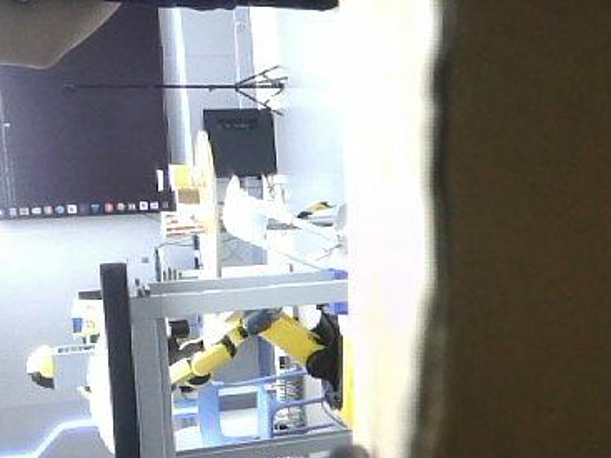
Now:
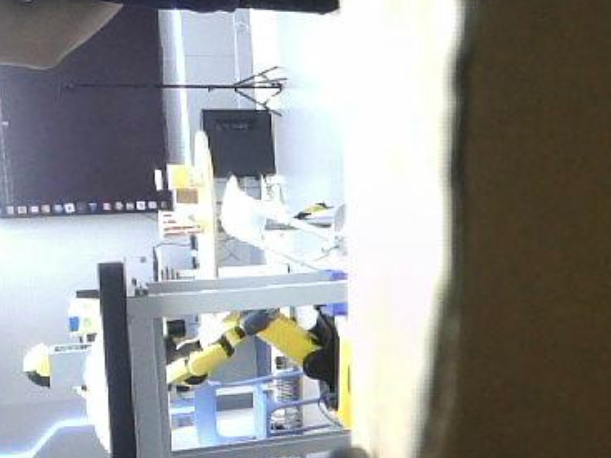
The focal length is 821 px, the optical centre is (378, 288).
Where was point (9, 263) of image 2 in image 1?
[11, 265]
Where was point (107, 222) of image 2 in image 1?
[110, 223]
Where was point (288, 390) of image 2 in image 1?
[291, 390]
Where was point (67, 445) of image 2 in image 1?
[71, 446]
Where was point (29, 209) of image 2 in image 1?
[31, 210]
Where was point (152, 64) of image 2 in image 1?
[153, 64]
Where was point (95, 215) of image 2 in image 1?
[98, 216]
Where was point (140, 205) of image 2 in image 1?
[142, 206]
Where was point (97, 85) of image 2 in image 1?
[98, 86]
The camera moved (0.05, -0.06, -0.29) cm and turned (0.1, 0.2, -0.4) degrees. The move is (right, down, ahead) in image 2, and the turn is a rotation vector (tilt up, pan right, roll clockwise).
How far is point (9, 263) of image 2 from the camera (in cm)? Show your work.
In image 1: (11, 265)
Lens distortion: small
With the camera's turn undone = (11, 265) rotated by (-0.1, -0.2, 0.4) degrees = (8, 264)
Shift in x = 8 - 9 = -1 px, too small to triangulate
Depth ~ 439.9 cm
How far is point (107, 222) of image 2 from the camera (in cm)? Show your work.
In image 1: (110, 223)
Lens distortion: small
With the camera's turn undone = (110, 223) rotated by (-0.1, -0.2, 0.4) degrees = (107, 222)
Shift in x = 107 - 107 = 0 px, too small to triangulate
Depth ~ 444.1 cm
